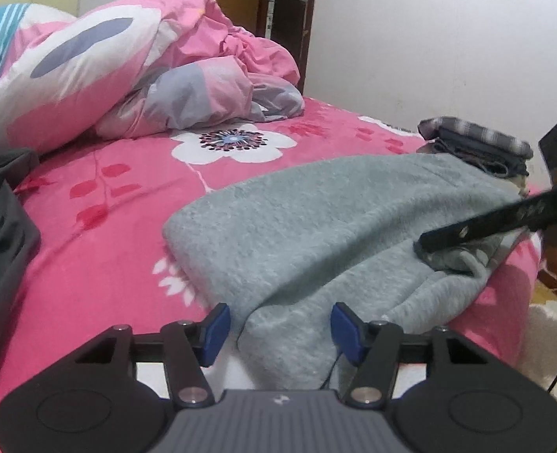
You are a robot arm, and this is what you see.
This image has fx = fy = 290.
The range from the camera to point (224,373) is 153 mm.
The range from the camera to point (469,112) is 1109 mm.
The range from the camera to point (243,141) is 526 mm.
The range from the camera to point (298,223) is 238 mm.
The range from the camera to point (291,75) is 1000 mm.
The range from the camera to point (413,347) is 84 mm.
